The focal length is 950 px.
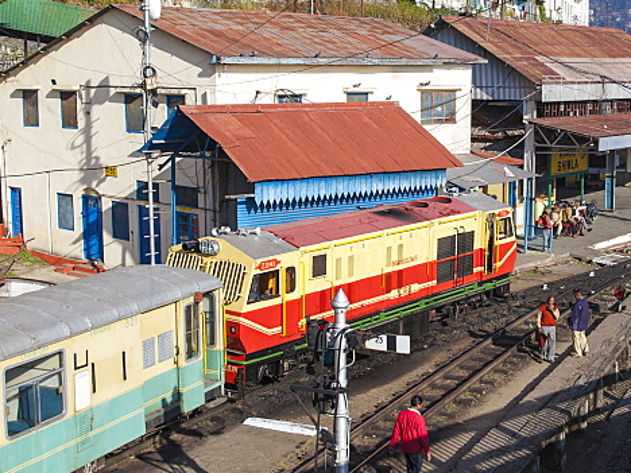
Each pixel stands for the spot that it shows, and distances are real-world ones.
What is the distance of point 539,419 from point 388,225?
5.96 metres

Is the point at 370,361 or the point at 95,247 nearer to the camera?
the point at 370,361

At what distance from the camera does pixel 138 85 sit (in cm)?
2589

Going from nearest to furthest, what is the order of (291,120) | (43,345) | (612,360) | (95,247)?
(43,345), (612,360), (291,120), (95,247)

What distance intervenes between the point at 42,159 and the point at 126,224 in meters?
4.21

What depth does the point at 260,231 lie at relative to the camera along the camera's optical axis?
61.4ft

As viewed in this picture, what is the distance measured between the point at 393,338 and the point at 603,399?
29.6 ft

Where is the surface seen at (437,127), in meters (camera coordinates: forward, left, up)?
(32.07, -4.15, 3.72)

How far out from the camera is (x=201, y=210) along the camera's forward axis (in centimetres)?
2478

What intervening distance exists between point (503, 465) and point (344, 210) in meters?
10.1

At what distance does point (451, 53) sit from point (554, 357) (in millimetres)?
15046

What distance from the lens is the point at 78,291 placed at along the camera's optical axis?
1499cm

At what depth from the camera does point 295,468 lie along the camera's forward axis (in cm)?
1534

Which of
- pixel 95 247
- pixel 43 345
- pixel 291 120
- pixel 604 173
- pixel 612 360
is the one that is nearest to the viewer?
pixel 43 345

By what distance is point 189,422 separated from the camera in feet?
56.3

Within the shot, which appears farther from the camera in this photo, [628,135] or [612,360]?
[628,135]

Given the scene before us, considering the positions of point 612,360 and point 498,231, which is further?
point 498,231

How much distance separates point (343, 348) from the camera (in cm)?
1063

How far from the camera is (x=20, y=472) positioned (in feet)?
43.4

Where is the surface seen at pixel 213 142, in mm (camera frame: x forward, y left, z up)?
(23012, 2377, 2253)

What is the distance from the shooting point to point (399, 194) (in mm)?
24798

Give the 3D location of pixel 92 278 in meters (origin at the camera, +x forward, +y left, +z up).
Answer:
(16.01, 3.56, -0.66)

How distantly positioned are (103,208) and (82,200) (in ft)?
3.01
